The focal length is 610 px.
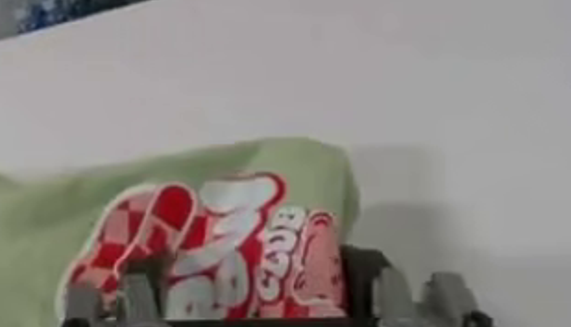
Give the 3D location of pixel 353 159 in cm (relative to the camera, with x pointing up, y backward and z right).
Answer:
(0.2, -28.1, 3.0)

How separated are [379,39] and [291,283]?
0.178m

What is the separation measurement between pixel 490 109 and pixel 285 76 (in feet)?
0.395

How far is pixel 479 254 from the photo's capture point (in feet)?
0.735

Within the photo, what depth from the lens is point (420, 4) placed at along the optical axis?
36.2 cm

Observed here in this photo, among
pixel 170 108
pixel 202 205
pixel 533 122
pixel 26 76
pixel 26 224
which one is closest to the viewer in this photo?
pixel 202 205

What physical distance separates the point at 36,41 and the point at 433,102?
1.244ft

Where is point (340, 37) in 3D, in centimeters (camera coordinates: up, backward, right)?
(7.5, -36.4, 3.2)

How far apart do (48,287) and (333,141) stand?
5.85 inches

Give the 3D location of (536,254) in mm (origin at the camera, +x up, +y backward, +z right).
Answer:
(-31, -217, 85)

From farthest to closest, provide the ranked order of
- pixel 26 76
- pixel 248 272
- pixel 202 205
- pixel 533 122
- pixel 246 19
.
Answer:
pixel 26 76 > pixel 246 19 > pixel 533 122 > pixel 202 205 > pixel 248 272

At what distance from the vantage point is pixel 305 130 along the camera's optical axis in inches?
12.15

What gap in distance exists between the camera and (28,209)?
311 mm

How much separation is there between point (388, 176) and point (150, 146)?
0.142 m

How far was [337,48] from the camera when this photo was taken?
35.6 cm

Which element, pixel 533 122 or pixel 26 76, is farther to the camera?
pixel 26 76

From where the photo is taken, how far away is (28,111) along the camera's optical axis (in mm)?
426

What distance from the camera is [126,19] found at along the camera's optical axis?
0.496 m

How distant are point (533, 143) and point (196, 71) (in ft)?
0.696

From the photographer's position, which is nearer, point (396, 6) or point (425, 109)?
point (425, 109)

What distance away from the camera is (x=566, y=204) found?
0.748 feet

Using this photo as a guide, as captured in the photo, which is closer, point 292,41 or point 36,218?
point 36,218

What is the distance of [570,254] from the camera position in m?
0.213
